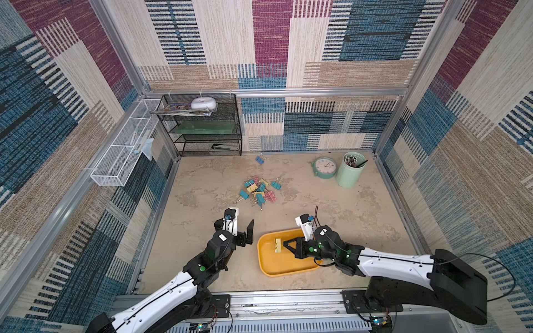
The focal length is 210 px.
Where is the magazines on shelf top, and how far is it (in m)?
(182, 108), 0.933 m
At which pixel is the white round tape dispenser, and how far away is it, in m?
(201, 103), 0.913 m
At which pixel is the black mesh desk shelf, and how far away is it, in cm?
(206, 124), 109.1 cm
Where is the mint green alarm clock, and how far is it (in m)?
(322, 167), 1.125 m
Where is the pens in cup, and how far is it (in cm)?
(352, 161), 95.1 cm
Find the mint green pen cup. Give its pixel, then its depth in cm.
(348, 174), 99.0 cm
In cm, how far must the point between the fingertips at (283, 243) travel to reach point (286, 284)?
15.9
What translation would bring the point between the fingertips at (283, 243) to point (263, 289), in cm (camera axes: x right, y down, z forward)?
-7.5, 17.2, -0.3
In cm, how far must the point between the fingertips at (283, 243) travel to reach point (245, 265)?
19.1
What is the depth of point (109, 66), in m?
0.763
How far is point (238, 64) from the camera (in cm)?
86.8
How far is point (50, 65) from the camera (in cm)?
55.0
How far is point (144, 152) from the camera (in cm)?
77.5
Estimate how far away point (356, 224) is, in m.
0.949
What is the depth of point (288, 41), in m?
0.805
